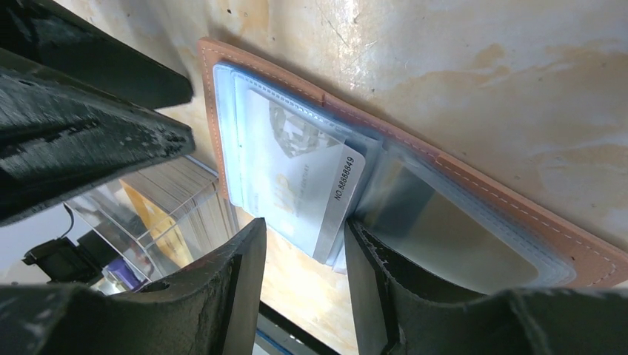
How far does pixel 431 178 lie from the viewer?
4.14 inches

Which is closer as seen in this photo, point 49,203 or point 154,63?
point 49,203

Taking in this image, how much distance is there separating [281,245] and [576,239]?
0.528 ft

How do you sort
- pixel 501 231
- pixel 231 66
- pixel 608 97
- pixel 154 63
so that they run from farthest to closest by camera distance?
1. pixel 154 63
2. pixel 231 66
3. pixel 501 231
4. pixel 608 97

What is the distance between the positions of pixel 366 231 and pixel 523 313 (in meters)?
0.091

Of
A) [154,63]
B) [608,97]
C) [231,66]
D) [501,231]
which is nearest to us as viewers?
[608,97]

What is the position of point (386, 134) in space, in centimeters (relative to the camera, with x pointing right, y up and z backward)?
(2.4, 1.5, -10.6)

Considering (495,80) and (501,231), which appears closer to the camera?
(495,80)

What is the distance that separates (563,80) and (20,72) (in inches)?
5.88

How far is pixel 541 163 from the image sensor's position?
0.279ft

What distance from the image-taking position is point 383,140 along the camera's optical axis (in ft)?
0.352

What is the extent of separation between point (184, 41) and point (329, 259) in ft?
0.413

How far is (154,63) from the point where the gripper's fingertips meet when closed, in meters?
0.104

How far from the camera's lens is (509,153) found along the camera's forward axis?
8.9cm

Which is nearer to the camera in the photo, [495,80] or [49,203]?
[495,80]

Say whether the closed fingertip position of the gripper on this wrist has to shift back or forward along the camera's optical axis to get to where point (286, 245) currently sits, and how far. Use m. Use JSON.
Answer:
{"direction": "forward", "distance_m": 0.063}

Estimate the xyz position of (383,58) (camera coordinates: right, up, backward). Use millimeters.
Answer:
(20, 36, -94)

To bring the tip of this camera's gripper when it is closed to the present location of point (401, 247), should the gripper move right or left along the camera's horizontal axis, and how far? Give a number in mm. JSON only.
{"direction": "right", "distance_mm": 40}

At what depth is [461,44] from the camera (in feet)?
0.261

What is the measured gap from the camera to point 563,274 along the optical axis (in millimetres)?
97

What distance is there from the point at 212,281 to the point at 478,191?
8.1cm

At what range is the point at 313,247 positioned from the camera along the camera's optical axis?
0.164 meters

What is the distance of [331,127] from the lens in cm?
11.0

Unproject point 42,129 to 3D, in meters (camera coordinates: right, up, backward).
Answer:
(-0.095, 0.018, -0.111)

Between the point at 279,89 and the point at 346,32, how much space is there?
0.108 ft

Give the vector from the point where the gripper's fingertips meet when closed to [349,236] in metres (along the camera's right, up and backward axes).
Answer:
(0.019, -0.003, 0.014)

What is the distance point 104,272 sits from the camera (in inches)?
20.32
